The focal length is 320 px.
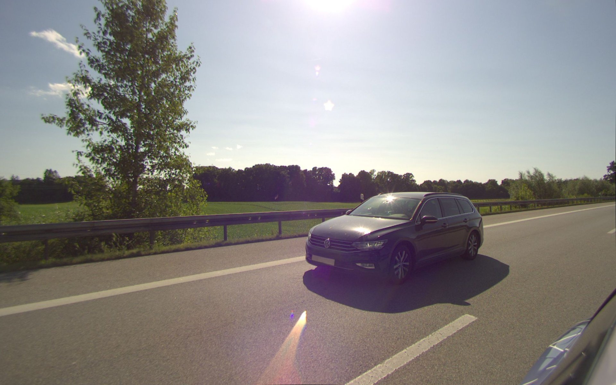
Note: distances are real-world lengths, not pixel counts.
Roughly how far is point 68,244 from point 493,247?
12038mm

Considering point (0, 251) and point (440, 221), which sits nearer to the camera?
point (440, 221)

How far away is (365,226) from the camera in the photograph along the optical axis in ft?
18.2

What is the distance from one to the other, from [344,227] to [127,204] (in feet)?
25.5

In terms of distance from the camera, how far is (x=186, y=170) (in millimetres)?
11532

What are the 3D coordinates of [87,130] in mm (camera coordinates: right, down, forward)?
(-6831, -1761, 10030)

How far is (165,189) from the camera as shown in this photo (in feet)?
36.6

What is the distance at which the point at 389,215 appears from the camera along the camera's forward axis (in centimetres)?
635

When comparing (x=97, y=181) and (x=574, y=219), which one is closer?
(x=97, y=181)

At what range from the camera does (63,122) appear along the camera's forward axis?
10097 millimetres

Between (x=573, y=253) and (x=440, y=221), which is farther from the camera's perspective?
(x=573, y=253)

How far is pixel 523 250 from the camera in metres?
7.93

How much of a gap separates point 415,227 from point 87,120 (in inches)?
386

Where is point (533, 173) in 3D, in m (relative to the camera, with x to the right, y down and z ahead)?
(36.08, -2.40, 50.11)

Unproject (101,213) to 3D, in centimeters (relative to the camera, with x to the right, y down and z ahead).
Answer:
(-664, 77, 1043)

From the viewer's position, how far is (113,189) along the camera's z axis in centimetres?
1132

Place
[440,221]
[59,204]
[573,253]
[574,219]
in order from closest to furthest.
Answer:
[440,221], [573,253], [59,204], [574,219]

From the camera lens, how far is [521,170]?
167 ft

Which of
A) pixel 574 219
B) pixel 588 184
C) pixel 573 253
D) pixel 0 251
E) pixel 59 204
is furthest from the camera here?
pixel 588 184

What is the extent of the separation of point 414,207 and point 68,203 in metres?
11.6

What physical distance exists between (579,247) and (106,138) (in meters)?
14.7

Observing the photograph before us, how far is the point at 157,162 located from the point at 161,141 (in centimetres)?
169

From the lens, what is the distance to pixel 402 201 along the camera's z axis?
7335 millimetres
